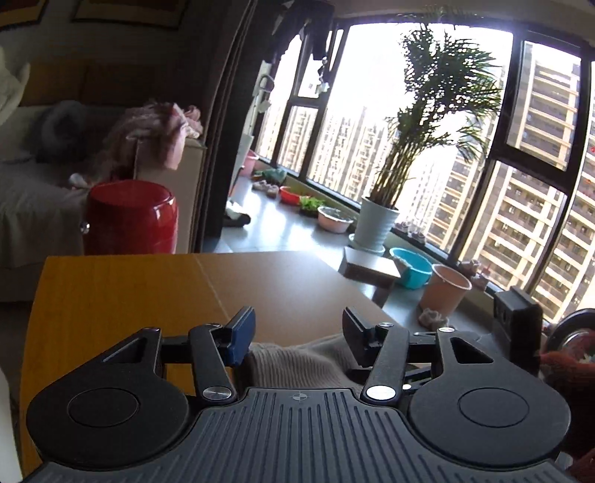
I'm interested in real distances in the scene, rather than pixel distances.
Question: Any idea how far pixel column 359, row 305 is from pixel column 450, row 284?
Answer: Close to 127.8 centimetres.

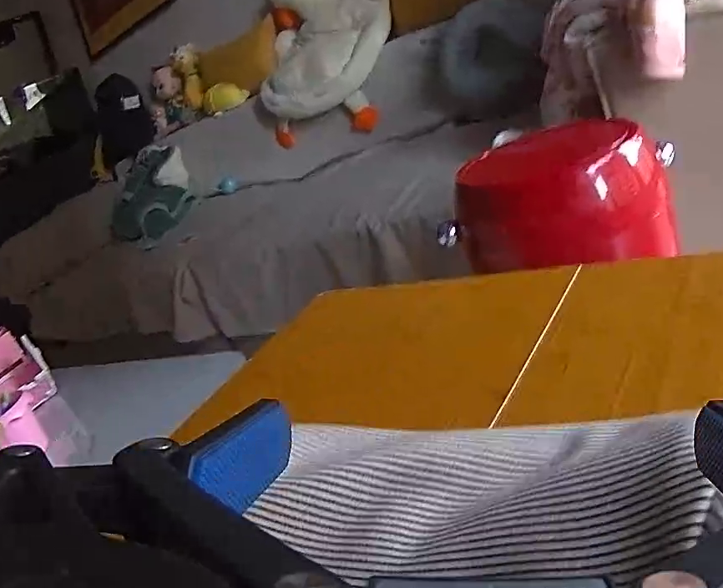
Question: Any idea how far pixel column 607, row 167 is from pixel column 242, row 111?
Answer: Close to 166.3 centimetres.

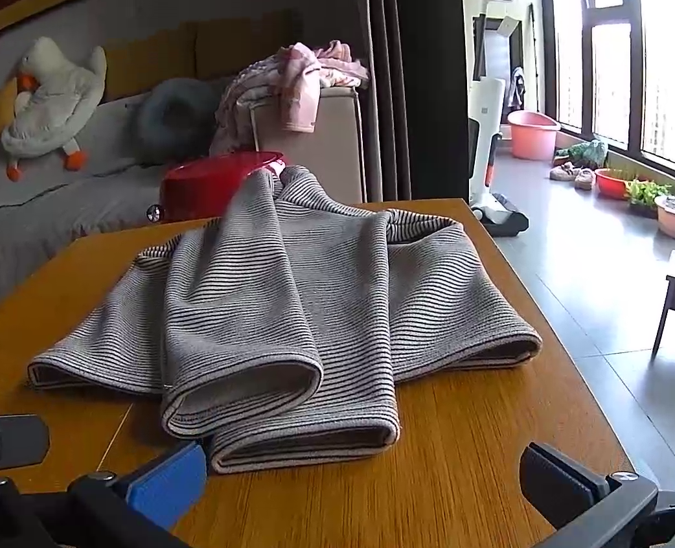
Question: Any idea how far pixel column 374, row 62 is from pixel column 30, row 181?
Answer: Close to 142.7 centimetres.

